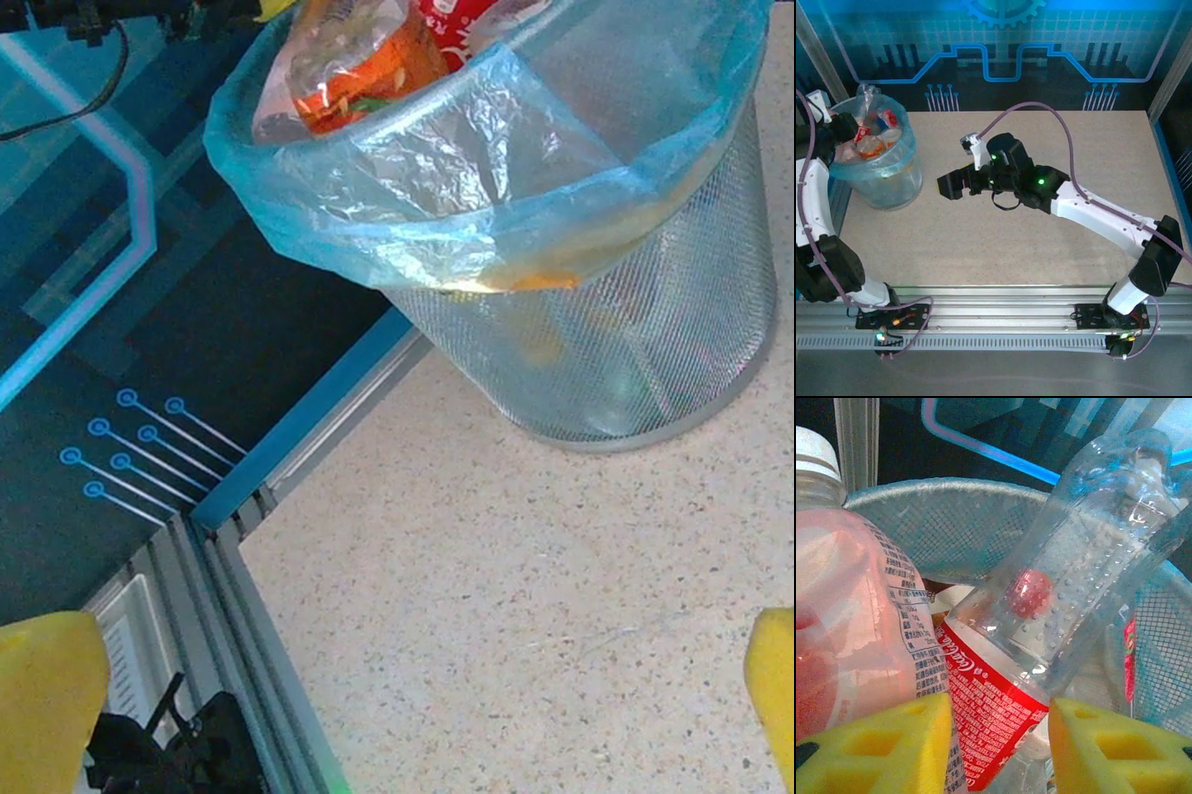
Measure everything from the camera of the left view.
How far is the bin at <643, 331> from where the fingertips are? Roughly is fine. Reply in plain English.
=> The distance separating the bin at <643, 331> from the fingertips is 28cm.
